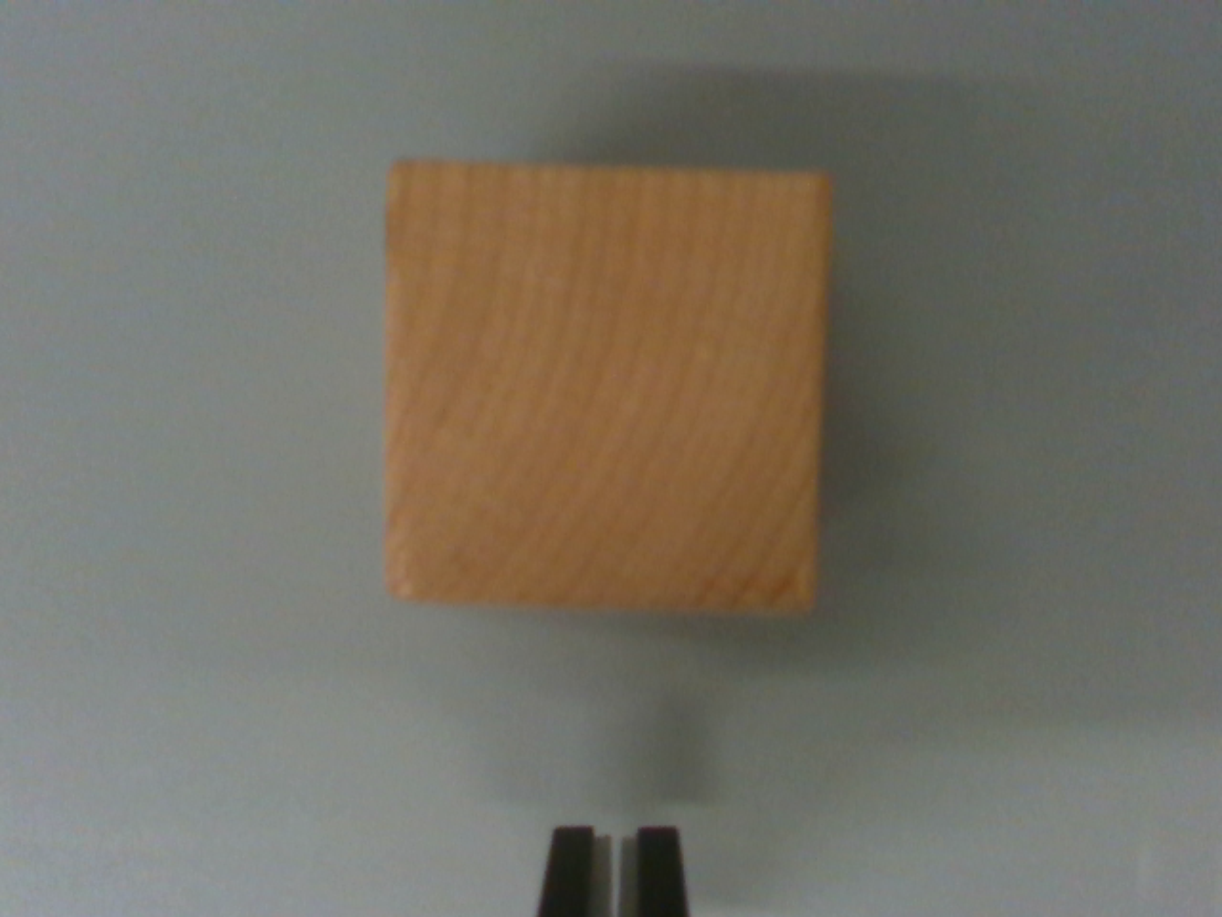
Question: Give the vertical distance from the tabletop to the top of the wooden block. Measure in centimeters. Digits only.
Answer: 4.5

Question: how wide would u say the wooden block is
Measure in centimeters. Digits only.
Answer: 4.3

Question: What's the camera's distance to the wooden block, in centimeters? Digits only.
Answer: 11.6

